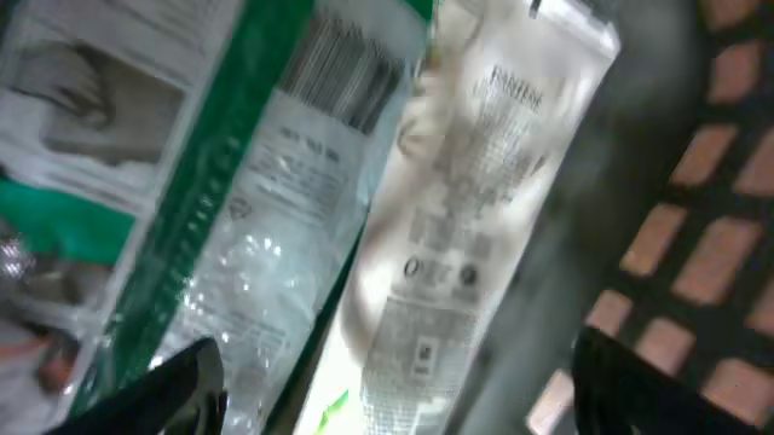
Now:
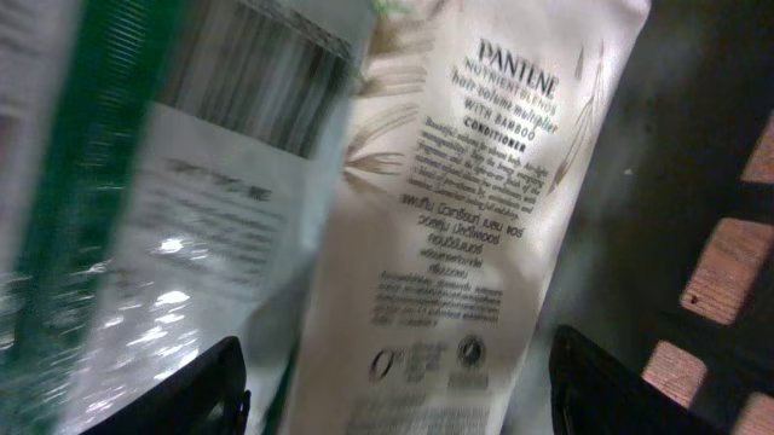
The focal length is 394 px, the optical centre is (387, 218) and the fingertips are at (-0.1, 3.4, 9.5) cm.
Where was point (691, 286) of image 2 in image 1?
[626, 257]
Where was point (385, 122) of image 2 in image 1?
[428, 114]
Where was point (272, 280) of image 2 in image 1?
[334, 219]
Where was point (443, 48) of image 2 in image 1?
[469, 71]
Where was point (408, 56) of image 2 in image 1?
[445, 74]
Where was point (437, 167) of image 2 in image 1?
[458, 147]
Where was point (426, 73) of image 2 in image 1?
[457, 85]
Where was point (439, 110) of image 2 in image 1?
[463, 110]
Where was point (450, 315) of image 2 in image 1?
[457, 248]
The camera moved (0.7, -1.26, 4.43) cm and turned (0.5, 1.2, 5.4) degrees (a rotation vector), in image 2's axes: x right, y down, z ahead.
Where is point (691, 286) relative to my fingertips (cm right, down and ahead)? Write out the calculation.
Same point in image 1: (626, 257)
Lens distortion: small
With the camera's turn undone = (626, 257) rotated by (-0.5, -1.2, -5.4) degrees = (618, 238)
Parallax in x = 618 - 691 = -73 px
Pixels from centre = 618 - 387 = 231 px
Depth = (focal length × move right - pixels from centre × move ahead) / parallax = (394 × 0.7 - 231 × 4.43) / (-73) = (275.8 - 1023.33) / (-73) = -747.53 / (-73) = 10.2 cm
Right of the camera = (x - centre x) × depth / focal length = (691 - 387) × 10.2 / 394 = 7.9 cm
Down from the camera = (y - centre y) × depth / focal length = (286 - 218) × 10.2 / 394 = 1.8 cm
Offset = (right, down, depth) - fingertips = (7.9, 1.8, 10.2) - (-0.1, 3.4, 9.5) = (8.0, -1.6, 0.7) cm
Would the fingertips close on that exact spot? no
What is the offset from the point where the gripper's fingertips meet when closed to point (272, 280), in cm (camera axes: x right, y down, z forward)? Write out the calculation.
Same point in image 1: (334, 219)
Lens distortion: small
With the camera's turn undone = (334, 219) rotated by (-0.5, -1.2, -5.4) degrees = (326, 228)
Parallax in x = 326 - 272 = 54 px
Pixels from centre = 326 - 387 = -61 px
Depth = (focal length × move right - pixels from centre × move ahead) / parallax = (394 × 0.7 - (-61) × 4.43) / 54 = (275.8 - (-270.23)) / 54 = 546.03 / 54 = 10.1 cm
Right of the camera = (x - centre x) × depth / focal length = (272 - 387) × 10.1 / 394 = -2.9 cm
Down from the camera = (y - centre y) × depth / focal length = (280 - 218) × 10.1 / 394 = 1.6 cm
Offset = (right, down, depth) - fingertips = (-2.9, 1.6, 10.1) - (-0.1, 3.4, 9.5) = (-2.8, -1.8, 0.6) cm
Would the fingertips close on that exact spot? maybe
